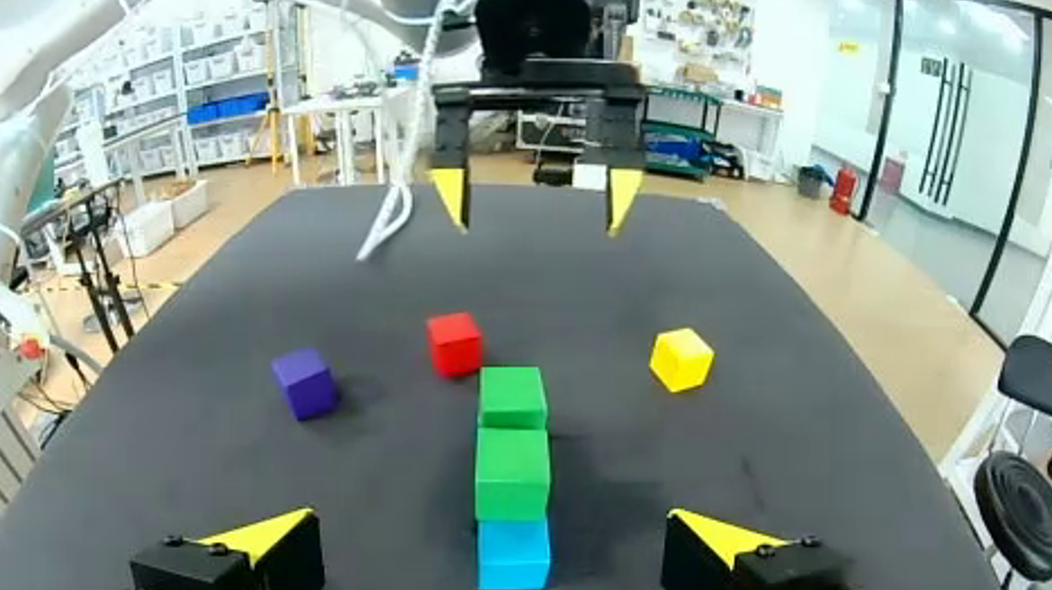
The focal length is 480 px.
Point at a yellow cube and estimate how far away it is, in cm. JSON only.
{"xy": [683, 356], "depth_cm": 30.5}
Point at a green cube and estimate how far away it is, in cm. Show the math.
Pixel: (512, 456)
Edge pixels: (512, 428), (512, 519)
Apparent span = 519 - 428 = 91 px
Actual span: about 3.9 cm
Depth = focal length * actual span / apparent span = 480 * 3.9 / 91 = 20.6 cm
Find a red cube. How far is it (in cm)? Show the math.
Pixel: (453, 332)
Edge pixels: (455, 314), (455, 377)
Apparent span = 377 - 314 = 63 px
Actual span: about 4.3 cm
Depth = focal length * actual span / apparent span = 480 * 4.3 / 63 = 32.8 cm
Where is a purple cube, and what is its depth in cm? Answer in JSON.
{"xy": [307, 383], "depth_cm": 27.3}
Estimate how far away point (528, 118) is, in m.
3.443
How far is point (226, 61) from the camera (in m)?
3.143
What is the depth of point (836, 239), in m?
2.838
